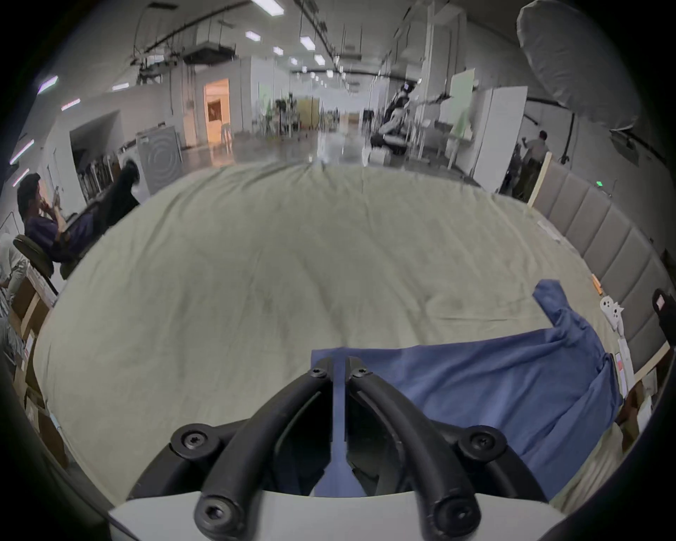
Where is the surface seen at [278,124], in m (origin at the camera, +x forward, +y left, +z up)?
(4.588, 1.705, 4.207)

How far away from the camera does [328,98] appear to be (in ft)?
15.696

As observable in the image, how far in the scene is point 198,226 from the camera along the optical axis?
15.29 inches

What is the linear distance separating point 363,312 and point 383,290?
5.2 cm

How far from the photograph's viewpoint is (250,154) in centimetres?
329.9

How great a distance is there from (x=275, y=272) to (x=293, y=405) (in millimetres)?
253

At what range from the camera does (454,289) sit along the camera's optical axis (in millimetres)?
294

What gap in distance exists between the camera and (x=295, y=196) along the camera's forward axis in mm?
506

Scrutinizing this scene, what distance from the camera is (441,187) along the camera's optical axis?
68.5 centimetres

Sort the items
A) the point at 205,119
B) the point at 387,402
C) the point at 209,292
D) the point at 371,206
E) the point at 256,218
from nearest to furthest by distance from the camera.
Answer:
the point at 387,402, the point at 209,292, the point at 256,218, the point at 371,206, the point at 205,119

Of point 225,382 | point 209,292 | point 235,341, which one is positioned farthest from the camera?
point 209,292

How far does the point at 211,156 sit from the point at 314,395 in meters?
5.181

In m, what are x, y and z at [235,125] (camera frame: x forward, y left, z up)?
(4.793, 3.319, 4.705)

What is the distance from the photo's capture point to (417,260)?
34.1cm

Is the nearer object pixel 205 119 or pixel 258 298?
pixel 258 298

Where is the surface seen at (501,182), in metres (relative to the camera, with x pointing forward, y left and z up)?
(1.913, -2.177, 1.186)

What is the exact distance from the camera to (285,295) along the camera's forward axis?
0.878 ft

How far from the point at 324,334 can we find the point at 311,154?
3.669m

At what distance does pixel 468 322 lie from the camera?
9.79 inches

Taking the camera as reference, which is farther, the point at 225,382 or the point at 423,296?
the point at 423,296

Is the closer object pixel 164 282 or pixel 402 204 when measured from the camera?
pixel 164 282

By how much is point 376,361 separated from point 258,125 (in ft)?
22.911

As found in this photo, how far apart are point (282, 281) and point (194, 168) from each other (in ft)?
14.046
